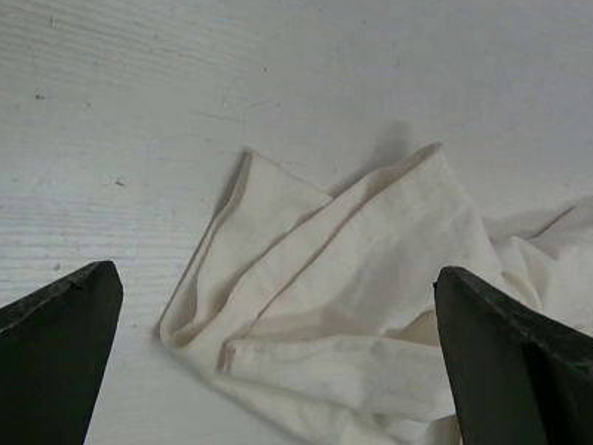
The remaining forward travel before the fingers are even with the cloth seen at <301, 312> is 7.1 centimetres.
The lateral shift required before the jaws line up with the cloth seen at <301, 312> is 0.8 centimetres to the right.
